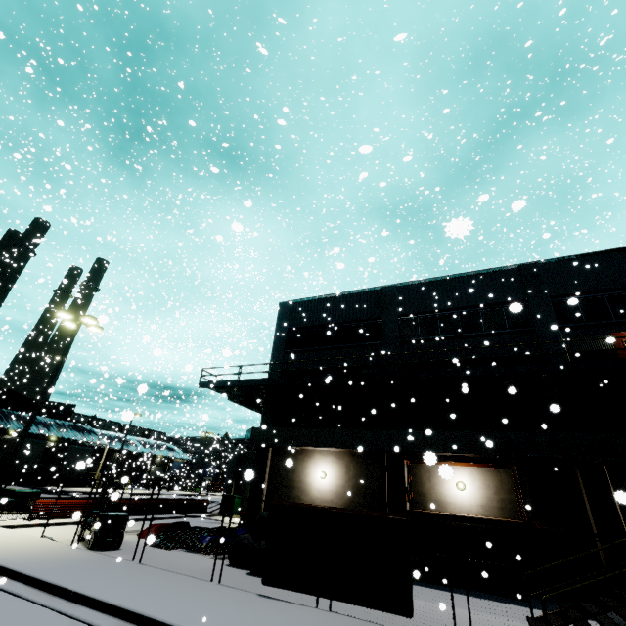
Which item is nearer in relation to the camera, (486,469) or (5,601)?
(5,601)

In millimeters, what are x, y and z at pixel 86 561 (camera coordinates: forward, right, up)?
(9633, -6969, -7661)

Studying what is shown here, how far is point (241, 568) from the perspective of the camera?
36.2 ft

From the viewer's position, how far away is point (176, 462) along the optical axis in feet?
226

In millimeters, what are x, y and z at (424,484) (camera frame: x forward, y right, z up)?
(15203, 5440, -8338)

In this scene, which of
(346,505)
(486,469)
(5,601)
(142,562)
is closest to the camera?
(5,601)

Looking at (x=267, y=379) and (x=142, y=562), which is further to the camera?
(x=267, y=379)

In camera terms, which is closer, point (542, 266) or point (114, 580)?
point (114, 580)

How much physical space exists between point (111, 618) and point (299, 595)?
190 inches

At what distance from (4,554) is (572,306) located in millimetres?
25331

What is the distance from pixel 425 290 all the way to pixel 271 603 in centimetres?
1720

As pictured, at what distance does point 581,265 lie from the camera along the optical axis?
56.1 feet

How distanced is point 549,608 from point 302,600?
7955 millimetres

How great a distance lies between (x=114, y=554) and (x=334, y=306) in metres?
16.8

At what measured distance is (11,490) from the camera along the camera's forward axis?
1697 cm

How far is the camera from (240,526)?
56.5 ft

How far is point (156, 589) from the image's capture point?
7918mm

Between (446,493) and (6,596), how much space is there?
15477 mm

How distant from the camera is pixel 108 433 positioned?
5734cm

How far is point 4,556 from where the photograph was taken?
372 inches

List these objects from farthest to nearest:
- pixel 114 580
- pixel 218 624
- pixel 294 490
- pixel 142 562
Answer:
pixel 294 490, pixel 142 562, pixel 114 580, pixel 218 624

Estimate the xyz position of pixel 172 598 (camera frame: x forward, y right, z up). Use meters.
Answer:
(7.45, -3.34, -6.79)

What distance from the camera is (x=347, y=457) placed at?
17.2 metres
